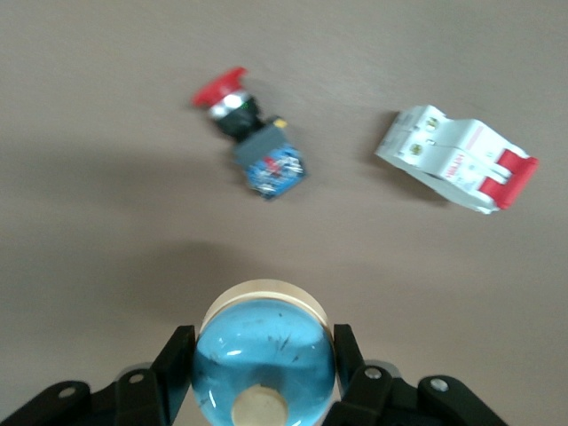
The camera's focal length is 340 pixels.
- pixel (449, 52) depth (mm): 234
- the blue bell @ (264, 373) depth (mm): 122
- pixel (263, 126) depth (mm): 209
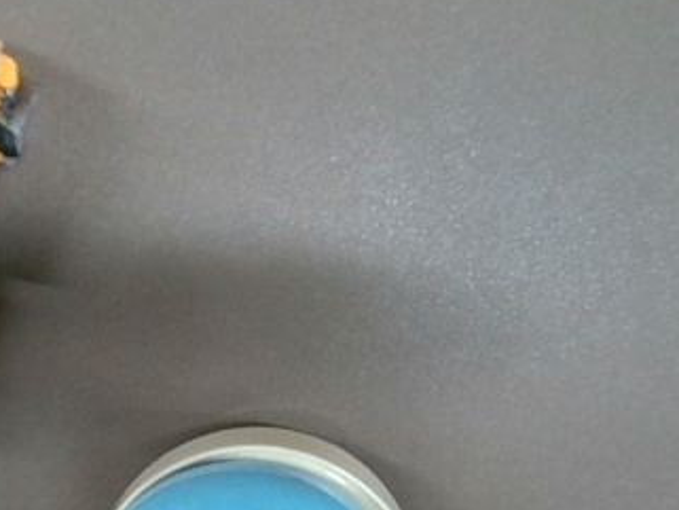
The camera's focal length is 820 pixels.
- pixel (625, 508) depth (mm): 167
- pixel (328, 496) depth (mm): 136
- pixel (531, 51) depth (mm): 168
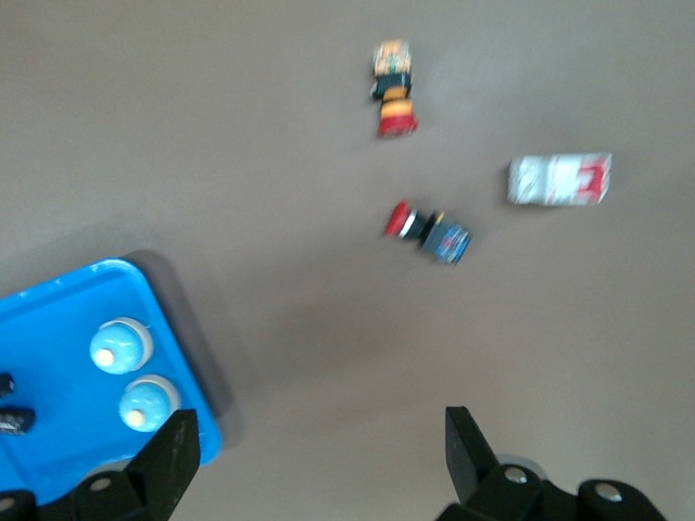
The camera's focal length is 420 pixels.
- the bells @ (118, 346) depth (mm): 457
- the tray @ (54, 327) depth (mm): 498
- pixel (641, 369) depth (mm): 453
